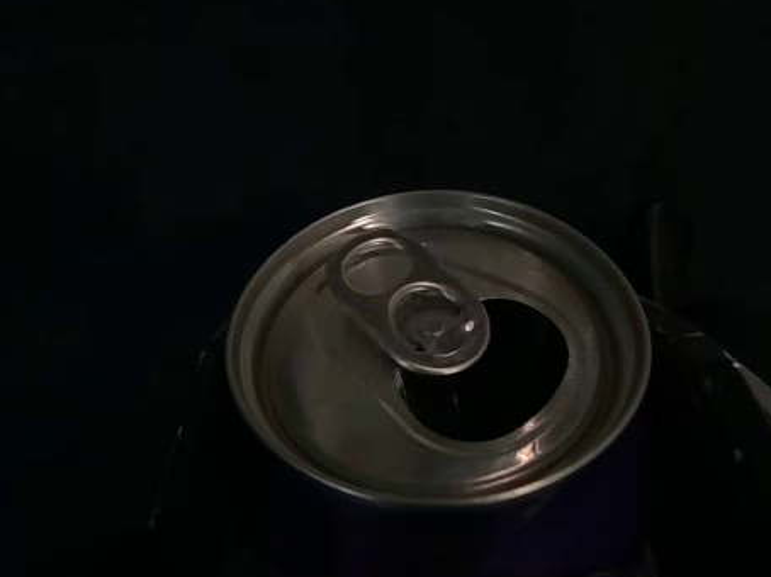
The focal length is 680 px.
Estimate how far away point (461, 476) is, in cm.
6.8
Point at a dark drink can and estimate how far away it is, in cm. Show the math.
Location: (437, 355)
Edges: (243, 416), (635, 416)
Size in the image = 635 − 243 = 392 px
True size ≈ 4.1 cm
Distance from the camera = focal length × true size ÷ size in the image = 680 × 4.1 ÷ 392 = 7.1 cm
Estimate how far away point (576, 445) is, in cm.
7.0
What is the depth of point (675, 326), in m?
0.08
